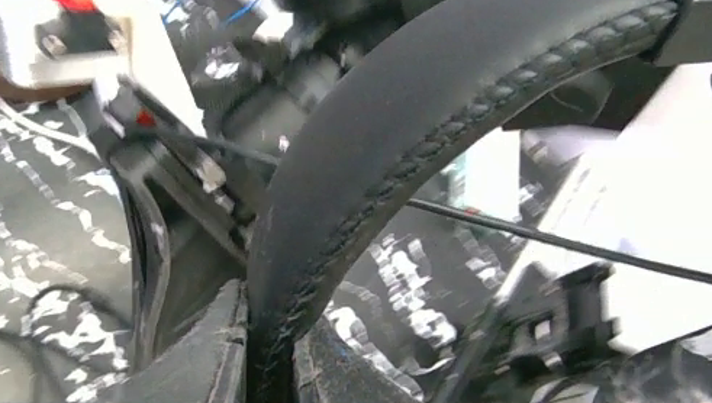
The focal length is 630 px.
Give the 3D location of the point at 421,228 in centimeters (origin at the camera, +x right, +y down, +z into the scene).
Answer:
(6.1, 2.6, 61.6)

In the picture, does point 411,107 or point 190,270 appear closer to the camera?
point 411,107

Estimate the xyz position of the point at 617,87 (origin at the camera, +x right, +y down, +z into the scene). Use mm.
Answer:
(92, -40, 236)

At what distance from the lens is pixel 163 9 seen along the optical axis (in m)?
0.559

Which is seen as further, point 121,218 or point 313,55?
point 121,218

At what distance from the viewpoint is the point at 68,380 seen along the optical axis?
1.314ft

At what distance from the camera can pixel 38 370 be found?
39.4cm

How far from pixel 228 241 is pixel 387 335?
1.085ft

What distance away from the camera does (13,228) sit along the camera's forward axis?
1.378 feet

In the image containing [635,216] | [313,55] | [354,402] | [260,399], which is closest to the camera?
[354,402]

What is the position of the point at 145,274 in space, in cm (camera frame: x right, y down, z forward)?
(-8.9, 3.1, 25.6)

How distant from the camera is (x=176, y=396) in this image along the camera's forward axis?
77mm

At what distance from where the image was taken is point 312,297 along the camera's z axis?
99 millimetres

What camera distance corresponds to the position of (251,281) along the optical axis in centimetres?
11.1

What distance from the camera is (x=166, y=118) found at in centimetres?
21.7

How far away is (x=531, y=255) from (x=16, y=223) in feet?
1.623

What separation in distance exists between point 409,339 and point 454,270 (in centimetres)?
9.3

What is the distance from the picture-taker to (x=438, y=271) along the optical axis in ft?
1.986

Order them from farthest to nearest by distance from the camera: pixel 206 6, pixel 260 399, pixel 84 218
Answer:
pixel 206 6 > pixel 84 218 > pixel 260 399

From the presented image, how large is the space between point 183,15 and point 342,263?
1.733 feet

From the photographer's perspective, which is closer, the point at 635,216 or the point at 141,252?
the point at 141,252

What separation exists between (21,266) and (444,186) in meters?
0.407

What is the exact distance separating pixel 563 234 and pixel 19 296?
552 millimetres
